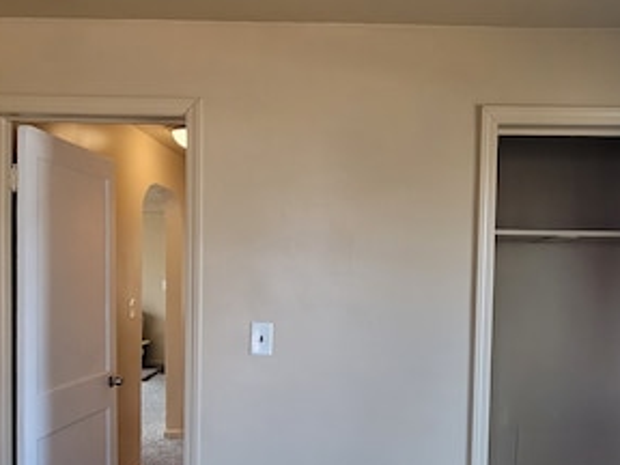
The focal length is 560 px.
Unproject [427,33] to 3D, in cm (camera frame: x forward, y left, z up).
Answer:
(214, -46, 74)

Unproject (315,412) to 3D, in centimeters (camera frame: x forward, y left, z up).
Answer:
(208, -3, -70)

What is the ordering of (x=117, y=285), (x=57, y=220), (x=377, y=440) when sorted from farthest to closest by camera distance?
1. (x=117, y=285)
2. (x=57, y=220)
3. (x=377, y=440)

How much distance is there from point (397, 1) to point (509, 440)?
7.03ft

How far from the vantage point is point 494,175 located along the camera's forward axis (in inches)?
81.5

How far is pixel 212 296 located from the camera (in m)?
2.14

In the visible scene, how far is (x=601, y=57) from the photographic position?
2.07 m

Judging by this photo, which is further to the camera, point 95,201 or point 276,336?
point 95,201

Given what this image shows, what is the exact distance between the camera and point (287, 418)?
2091 millimetres

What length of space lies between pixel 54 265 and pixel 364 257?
4.55 feet

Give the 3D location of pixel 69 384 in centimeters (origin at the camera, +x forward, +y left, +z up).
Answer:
(264, 109, -72)

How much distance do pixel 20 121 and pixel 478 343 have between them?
2.01 metres

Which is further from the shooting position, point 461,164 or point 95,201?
point 95,201

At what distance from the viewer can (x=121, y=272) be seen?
11.5 feet

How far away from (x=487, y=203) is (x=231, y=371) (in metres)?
1.16

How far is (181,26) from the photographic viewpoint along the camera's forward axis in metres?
2.23

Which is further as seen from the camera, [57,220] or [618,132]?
[57,220]

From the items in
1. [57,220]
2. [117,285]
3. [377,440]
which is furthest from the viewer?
[117,285]

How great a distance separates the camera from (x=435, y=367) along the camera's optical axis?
6.72 feet

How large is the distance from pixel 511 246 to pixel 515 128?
0.85 m

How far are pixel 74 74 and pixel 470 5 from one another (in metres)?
1.48

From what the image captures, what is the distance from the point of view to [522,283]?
2754 millimetres

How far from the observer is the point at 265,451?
6.85 feet
